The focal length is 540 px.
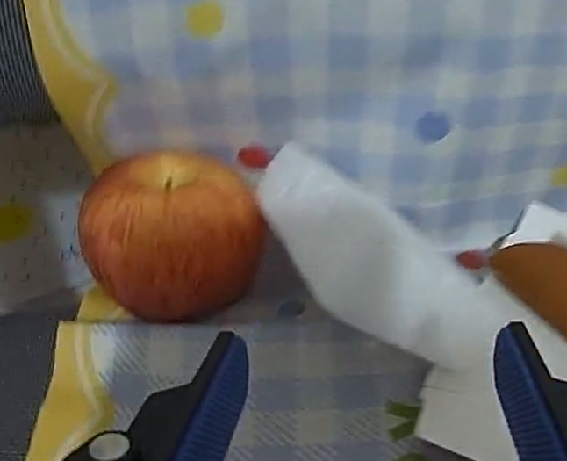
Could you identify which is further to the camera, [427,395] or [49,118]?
[49,118]

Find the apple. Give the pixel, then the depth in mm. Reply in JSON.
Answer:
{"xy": [172, 238], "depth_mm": 208}

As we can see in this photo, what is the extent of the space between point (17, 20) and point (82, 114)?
0.053 metres

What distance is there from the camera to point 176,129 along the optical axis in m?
0.236

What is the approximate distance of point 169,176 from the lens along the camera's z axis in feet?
0.751

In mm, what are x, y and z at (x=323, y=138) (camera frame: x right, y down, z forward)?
(18, -42, 243)

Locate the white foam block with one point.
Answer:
[372,269]

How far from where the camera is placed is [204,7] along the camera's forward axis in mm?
192

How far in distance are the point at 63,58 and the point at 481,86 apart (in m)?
0.178

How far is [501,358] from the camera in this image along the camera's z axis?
0.355 feet

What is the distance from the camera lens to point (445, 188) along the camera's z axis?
0.836 feet

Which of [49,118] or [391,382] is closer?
[391,382]

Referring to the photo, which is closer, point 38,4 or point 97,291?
point 38,4

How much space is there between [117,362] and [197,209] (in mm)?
73

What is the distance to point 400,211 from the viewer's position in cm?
26.3

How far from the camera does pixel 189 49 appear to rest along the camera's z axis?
0.204 m

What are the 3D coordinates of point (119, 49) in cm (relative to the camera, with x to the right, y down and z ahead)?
(-6.7, -7.0, 20.1)

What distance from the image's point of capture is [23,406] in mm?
202

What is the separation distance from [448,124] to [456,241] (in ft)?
0.234
